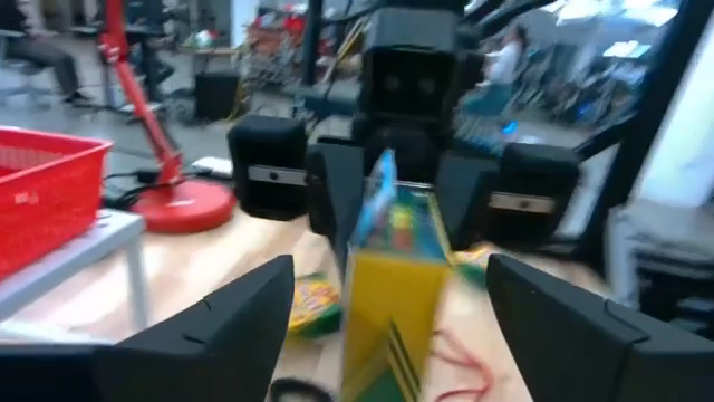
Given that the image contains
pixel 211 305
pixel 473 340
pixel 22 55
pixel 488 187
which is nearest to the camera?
pixel 211 305

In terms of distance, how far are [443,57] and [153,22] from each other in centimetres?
496.1

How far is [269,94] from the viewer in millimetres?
4743

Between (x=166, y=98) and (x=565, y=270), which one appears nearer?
(x=565, y=270)

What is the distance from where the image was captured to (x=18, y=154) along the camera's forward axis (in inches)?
9.77

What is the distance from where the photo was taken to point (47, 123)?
11.390 ft

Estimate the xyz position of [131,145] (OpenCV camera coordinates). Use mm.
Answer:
(-2057, -528, 3215)

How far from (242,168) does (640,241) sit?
68.3cm

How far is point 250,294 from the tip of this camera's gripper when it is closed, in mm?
47

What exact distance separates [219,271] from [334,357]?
7.52 inches

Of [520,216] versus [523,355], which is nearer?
[523,355]

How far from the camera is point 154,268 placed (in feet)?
1.438

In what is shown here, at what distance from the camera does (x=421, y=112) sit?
0.205m

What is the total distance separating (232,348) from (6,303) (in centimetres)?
20.2

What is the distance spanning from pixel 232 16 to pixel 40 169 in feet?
16.315

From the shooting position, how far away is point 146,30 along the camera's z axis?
403.2 centimetres

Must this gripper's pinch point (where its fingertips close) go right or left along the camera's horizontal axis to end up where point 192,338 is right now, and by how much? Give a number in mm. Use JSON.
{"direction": "left", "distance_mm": 37}

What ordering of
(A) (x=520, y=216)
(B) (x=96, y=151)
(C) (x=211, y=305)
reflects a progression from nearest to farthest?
(C) (x=211, y=305) < (A) (x=520, y=216) < (B) (x=96, y=151)

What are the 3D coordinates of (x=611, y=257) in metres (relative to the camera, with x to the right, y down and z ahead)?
(0.362, 0.076, 0.515)

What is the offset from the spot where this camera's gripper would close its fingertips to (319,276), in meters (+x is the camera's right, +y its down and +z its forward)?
(-0.057, 0.064, 0.308)

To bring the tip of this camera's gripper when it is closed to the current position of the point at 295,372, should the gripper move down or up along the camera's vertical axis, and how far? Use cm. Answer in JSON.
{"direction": "down", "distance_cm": 13.3}

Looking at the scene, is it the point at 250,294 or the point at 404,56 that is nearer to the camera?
the point at 250,294

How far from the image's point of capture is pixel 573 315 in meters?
0.071

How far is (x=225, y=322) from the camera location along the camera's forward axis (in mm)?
65

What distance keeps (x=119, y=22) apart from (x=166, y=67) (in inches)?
177.40

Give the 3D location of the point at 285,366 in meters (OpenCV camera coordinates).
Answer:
(-0.069, 0.149, 0.330)

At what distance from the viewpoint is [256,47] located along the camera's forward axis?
4.553m
